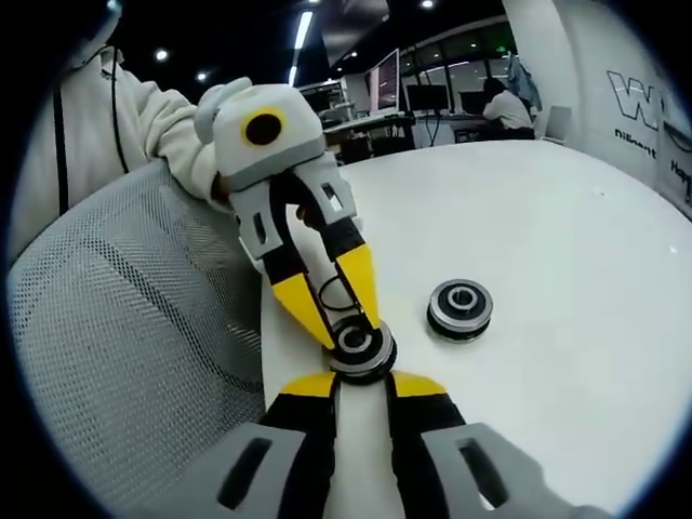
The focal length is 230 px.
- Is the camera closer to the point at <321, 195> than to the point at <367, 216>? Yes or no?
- yes
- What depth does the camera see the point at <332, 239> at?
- 13.7 cm
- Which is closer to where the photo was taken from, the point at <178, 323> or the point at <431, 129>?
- the point at <178, 323>
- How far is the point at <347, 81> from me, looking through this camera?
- 390.2 cm
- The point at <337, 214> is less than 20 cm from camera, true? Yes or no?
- yes
